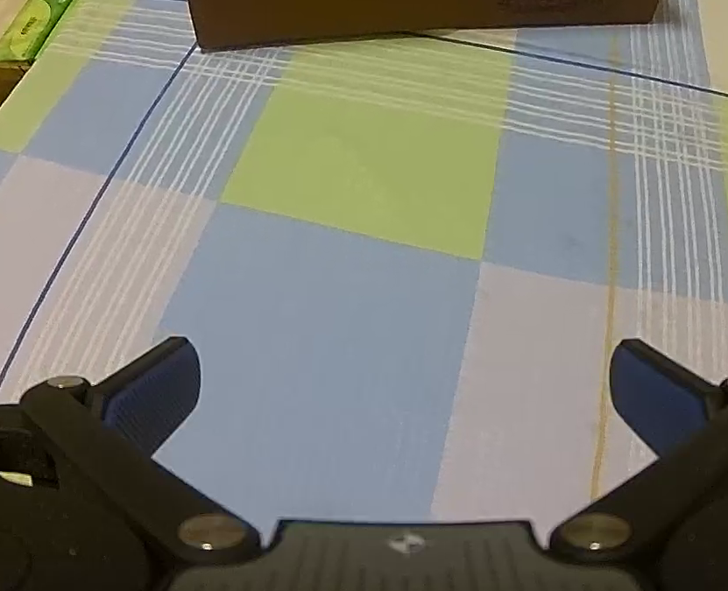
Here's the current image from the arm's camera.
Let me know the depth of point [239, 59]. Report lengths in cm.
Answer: 41.5 centimeters
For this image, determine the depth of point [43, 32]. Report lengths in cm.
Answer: 70.1 centimeters
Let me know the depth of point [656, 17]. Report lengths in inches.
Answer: 17.1 inches
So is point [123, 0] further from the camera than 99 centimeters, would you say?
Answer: No
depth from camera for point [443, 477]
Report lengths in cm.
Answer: 28.0 centimeters
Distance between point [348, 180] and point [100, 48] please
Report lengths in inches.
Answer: 8.8 inches
